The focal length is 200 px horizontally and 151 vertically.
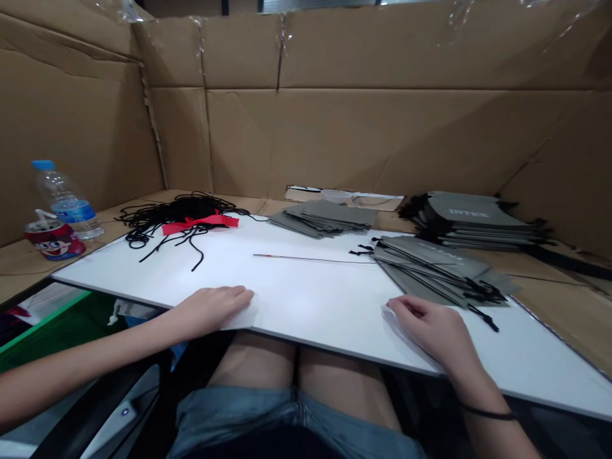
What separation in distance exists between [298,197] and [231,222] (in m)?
0.340

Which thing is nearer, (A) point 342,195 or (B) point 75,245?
(B) point 75,245

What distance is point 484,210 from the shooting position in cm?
70.1

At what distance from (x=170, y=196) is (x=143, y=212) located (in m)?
0.173

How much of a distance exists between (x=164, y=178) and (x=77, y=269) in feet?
1.881

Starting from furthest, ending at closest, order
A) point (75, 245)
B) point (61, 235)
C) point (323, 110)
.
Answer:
point (323, 110), point (75, 245), point (61, 235)

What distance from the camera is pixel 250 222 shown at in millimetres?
571

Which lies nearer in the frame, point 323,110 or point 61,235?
point 61,235

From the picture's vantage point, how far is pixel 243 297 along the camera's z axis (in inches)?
10.83

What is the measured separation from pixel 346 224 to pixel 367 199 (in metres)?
0.410

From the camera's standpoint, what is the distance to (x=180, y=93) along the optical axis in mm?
535

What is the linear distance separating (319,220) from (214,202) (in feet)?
1.190

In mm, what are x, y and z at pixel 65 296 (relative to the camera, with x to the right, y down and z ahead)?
(-786, 298, 503)

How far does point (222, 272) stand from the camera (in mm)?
371

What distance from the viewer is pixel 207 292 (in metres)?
0.261

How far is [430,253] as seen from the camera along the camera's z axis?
519 mm

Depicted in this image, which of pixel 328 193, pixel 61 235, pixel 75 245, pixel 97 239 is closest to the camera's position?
pixel 61 235

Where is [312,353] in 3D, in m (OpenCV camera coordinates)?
(0.010, 0.310, 0.395)

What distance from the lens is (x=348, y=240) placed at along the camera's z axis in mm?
575

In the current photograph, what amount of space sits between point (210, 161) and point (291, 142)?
0.309 metres

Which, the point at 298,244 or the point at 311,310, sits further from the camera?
the point at 298,244

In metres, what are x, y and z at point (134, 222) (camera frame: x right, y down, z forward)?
(-0.468, -0.025, 0.464)

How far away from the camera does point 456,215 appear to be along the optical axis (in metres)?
0.652
